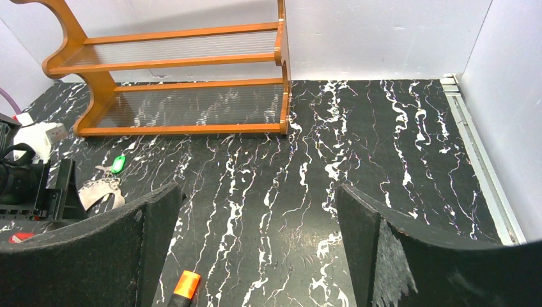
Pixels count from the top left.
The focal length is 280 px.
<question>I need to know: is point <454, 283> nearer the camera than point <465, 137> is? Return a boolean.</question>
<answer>True</answer>
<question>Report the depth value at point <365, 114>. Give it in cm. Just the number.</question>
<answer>58.9</answer>
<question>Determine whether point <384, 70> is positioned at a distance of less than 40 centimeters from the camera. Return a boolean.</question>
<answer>False</answer>
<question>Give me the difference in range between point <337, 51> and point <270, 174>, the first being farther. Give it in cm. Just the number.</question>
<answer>14.3</answer>
